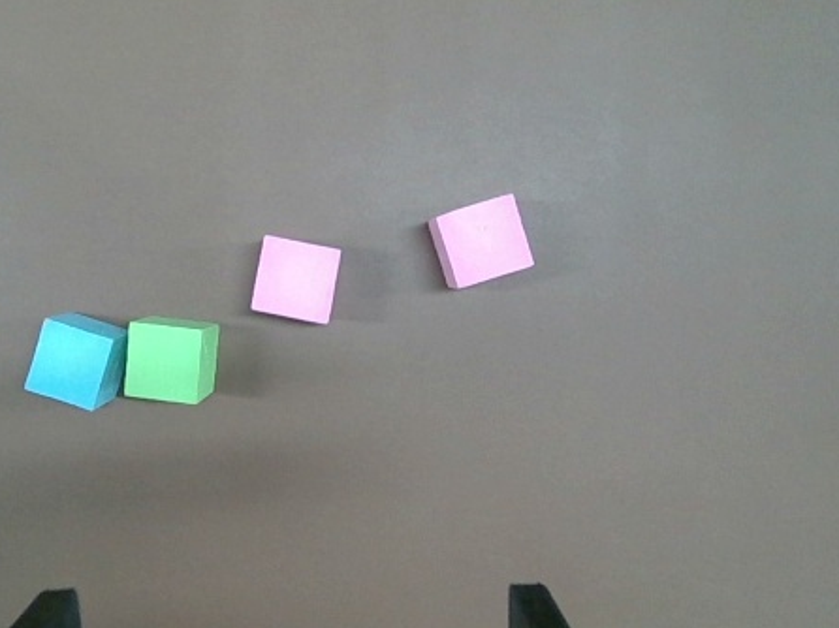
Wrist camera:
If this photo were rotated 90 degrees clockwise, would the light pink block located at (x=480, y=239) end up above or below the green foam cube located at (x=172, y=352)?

below

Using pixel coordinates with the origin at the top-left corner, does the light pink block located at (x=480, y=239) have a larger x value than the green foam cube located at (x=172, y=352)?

yes

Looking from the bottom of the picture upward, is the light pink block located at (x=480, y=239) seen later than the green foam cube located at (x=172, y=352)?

yes

